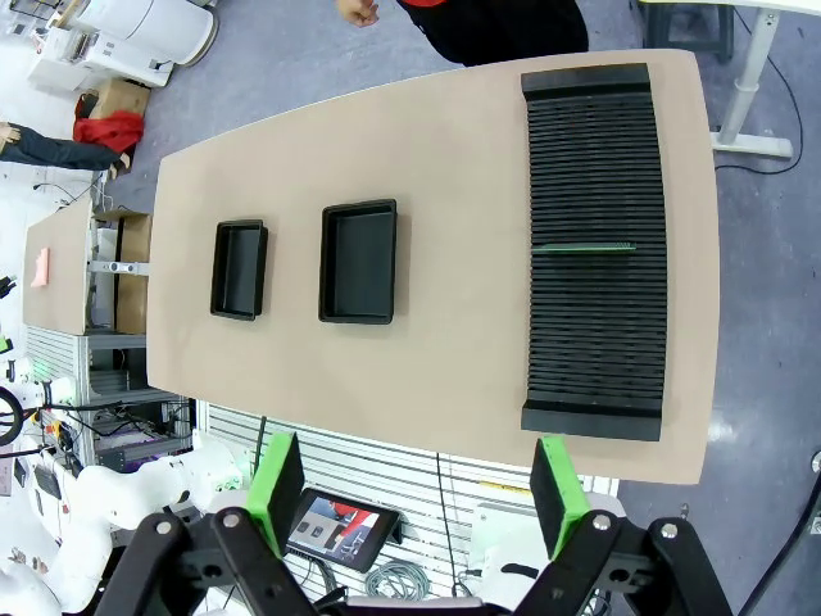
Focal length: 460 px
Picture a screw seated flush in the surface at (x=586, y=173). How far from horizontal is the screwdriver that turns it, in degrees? 89
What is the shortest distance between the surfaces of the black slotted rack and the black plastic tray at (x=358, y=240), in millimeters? 204
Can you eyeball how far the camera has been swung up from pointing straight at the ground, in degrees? 28
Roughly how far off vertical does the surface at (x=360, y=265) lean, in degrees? 88
